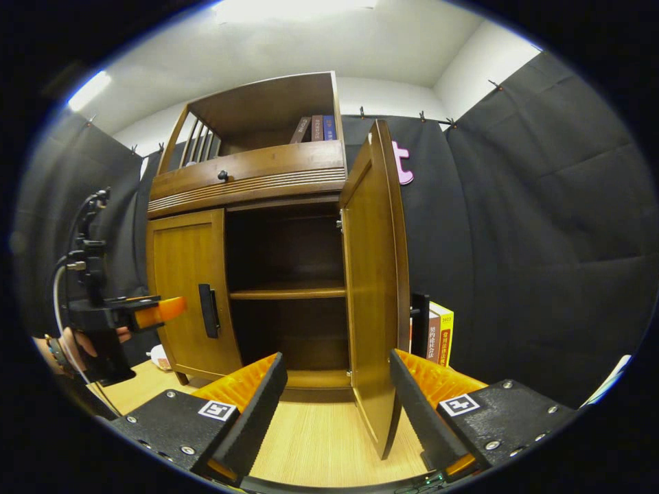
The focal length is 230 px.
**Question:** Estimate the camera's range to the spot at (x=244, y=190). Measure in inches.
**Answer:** About 19.2 inches.

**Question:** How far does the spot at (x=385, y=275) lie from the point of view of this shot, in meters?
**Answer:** About 0.200 meters.

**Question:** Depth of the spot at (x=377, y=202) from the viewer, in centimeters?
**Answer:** About 21.1 centimeters.

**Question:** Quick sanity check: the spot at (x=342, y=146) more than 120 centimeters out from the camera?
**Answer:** No.

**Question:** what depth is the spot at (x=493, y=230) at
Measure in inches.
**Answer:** About 32.2 inches.

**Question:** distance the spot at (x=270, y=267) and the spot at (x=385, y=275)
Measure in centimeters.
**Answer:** About 67.7 centimeters.

